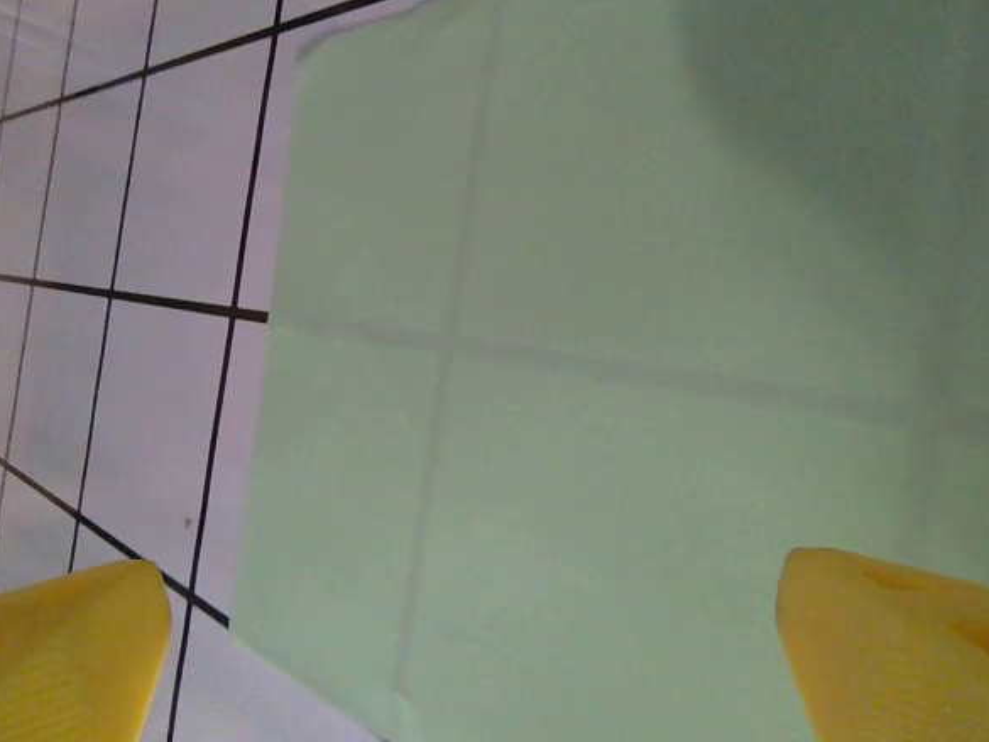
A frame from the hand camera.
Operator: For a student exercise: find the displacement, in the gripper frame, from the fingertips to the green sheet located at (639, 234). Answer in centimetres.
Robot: right: 3.6, then up: 3.1, then forward: 6.5
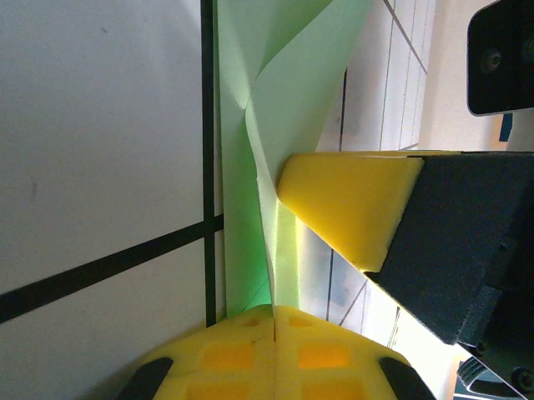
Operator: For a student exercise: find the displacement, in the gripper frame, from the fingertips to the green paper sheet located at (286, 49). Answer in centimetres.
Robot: right: 0.4, then up: 7.0, then forward: 3.5
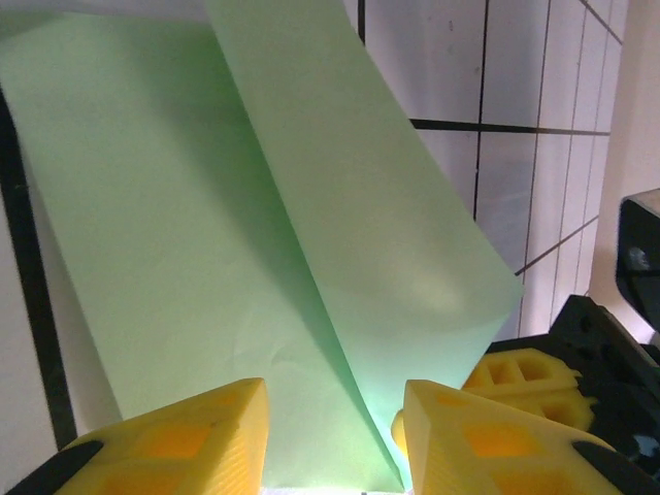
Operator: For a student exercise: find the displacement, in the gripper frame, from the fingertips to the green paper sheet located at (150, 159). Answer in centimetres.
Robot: left: 4.0, then up: 5.1, then forward: 1.9
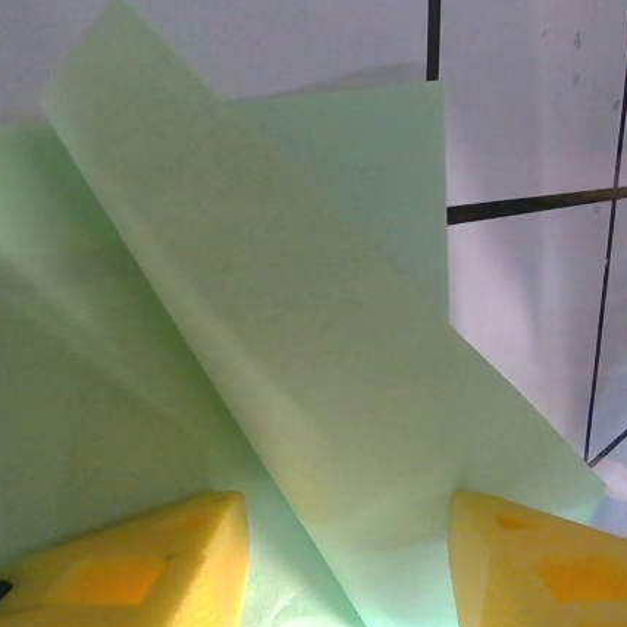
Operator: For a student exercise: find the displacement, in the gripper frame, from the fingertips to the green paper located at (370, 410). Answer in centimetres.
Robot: right: 0.4, then up: 1.5, then forward: 0.9
